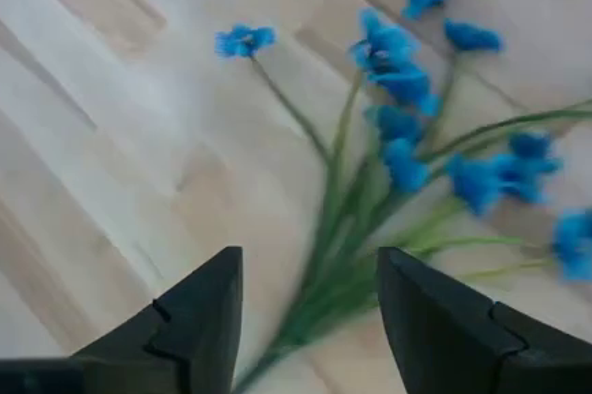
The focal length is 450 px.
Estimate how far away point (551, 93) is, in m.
0.230
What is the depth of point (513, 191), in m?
0.222
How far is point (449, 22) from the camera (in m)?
0.242
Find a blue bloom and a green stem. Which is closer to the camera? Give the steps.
Blue bloom: pixel (239, 42), depth ≈ 23.9 cm
Green stem: pixel (304, 123), depth ≈ 26.5 cm
Compare the depths: 23.9 < 26.5
Closer to the camera: blue bloom
